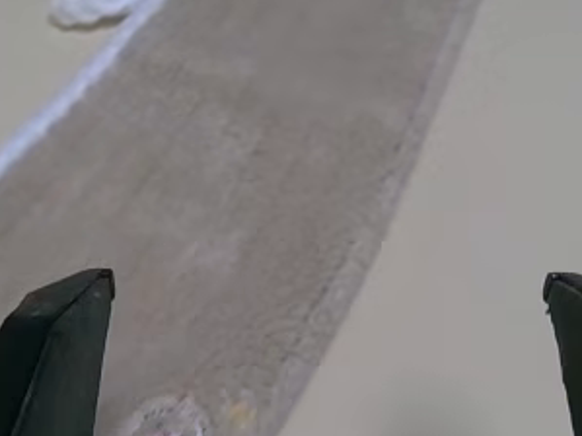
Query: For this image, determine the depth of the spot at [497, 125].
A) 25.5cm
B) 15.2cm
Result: A
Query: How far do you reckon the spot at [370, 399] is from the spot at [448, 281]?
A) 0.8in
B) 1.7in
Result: B
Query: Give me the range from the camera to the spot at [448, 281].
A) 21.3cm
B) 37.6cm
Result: A
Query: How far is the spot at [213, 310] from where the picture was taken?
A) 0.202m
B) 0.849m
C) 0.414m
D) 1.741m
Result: A
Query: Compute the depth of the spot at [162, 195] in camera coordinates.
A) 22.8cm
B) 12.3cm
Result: A
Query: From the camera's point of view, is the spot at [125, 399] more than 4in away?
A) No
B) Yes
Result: B
